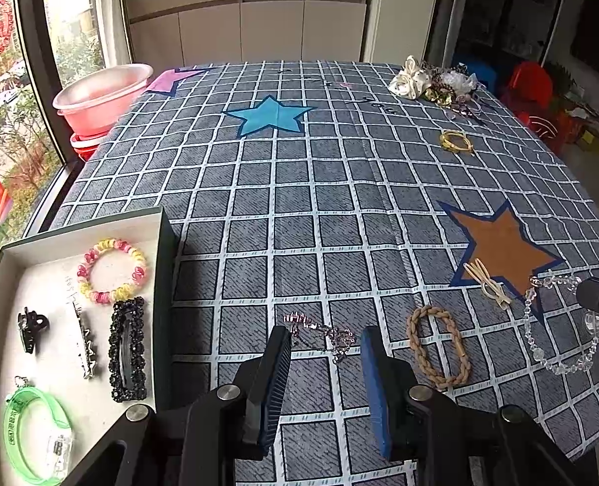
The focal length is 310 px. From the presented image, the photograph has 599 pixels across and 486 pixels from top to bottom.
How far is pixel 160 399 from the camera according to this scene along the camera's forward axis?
14.5 centimetres

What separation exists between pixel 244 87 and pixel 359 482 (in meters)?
0.55

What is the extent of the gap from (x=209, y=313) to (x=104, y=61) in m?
1.56

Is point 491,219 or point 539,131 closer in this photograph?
point 491,219

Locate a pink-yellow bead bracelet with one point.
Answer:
(112, 271)

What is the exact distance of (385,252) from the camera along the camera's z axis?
0.25 m

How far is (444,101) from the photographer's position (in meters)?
0.46

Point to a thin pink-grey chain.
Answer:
[322,329]

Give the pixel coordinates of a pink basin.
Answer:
[101,96]

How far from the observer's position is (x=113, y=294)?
20.6cm

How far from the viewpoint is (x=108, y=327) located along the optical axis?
0.20m

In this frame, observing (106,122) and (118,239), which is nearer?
(118,239)

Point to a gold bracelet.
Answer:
[455,142]

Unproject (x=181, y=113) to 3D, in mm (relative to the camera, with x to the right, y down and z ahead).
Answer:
(-185, -201, 421)

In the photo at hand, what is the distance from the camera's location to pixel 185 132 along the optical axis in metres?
0.38

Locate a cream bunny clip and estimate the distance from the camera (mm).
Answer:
(486, 285), 229 mm

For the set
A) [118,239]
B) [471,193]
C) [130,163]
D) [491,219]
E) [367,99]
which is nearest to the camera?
[118,239]

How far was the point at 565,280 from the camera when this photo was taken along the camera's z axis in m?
0.23

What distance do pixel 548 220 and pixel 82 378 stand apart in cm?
49.9

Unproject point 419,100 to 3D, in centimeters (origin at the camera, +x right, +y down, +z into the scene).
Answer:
(20.5, -25.5, 47.0)

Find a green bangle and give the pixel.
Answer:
(37, 433)

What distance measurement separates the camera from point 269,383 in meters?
0.09

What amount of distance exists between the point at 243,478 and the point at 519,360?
218 mm
